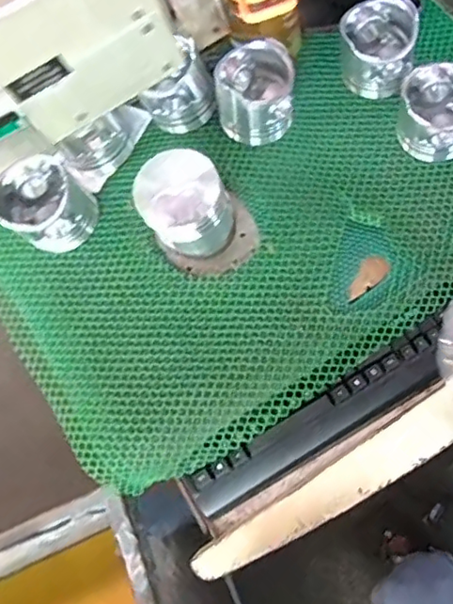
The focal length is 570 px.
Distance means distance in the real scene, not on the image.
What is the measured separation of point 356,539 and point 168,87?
1.00 m

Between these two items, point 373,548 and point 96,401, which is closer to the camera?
point 96,401

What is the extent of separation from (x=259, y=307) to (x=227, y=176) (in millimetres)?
168

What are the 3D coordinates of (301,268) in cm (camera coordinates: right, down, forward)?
(8.7, -3.9, 65.4)

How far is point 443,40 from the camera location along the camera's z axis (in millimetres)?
706

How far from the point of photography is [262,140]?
2.346 ft

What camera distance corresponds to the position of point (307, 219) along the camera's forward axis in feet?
2.17

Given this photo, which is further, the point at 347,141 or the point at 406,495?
the point at 406,495

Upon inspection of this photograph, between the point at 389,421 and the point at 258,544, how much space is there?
20.5 centimetres

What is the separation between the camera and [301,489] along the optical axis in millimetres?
677

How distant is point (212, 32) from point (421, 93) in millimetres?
309

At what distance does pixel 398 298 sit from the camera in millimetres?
638

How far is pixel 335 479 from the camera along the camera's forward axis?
671mm

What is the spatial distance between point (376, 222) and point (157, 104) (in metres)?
0.30

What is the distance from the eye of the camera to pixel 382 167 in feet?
2.22

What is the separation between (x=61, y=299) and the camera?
0.71 metres

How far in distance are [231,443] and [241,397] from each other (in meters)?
0.05

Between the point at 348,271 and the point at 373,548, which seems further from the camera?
the point at 373,548

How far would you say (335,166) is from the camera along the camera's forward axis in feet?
2.26

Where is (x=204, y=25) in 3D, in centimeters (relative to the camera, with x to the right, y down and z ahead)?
(-2.8, -37.1, 76.7)

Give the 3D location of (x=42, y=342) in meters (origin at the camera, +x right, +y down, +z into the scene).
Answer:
(-0.206, 0.045, 0.698)
